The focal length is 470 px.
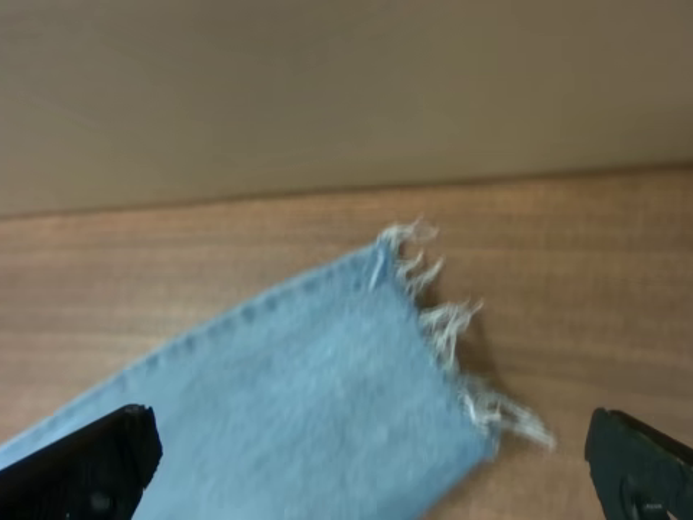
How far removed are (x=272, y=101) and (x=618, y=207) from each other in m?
0.177

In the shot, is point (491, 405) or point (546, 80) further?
point (491, 405)

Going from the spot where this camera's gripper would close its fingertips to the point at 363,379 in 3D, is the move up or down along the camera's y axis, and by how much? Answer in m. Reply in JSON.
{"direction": "down", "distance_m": 0.029}

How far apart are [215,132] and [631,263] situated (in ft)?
0.699

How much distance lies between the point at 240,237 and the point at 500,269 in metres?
0.166

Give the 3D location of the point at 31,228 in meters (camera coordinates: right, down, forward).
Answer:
(-0.255, -0.025, 0.391)

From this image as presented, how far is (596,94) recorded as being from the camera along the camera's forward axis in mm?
173

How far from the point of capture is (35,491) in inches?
2.57

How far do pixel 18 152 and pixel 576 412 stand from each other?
332mm

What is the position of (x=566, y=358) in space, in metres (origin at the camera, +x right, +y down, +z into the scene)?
(0.105, 0.047, 0.216)

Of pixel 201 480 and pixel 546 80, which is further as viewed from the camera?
pixel 201 480

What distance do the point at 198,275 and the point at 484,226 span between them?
0.605ft

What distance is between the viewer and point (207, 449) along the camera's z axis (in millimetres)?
269

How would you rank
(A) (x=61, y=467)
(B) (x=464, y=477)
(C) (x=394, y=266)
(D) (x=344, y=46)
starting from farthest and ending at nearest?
(C) (x=394, y=266)
(B) (x=464, y=477)
(D) (x=344, y=46)
(A) (x=61, y=467)

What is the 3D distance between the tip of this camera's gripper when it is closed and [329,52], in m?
0.133

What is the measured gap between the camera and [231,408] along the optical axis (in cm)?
27.2

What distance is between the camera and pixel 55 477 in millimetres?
69

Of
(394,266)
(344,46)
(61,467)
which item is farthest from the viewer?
(394,266)

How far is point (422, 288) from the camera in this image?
25.4 centimetres

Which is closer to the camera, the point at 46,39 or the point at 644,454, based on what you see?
the point at 644,454

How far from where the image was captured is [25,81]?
0.210 meters

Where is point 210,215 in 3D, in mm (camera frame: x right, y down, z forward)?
(-93, -30, 325)

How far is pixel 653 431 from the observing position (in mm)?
77

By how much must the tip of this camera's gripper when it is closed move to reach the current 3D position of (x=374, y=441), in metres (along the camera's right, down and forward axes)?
(0.009, 0.057, 0.142)

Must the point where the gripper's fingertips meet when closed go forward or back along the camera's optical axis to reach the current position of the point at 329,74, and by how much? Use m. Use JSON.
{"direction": "forward", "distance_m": 0.087}

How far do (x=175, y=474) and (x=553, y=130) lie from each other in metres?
0.269

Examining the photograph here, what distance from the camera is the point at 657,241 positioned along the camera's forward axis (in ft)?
0.714
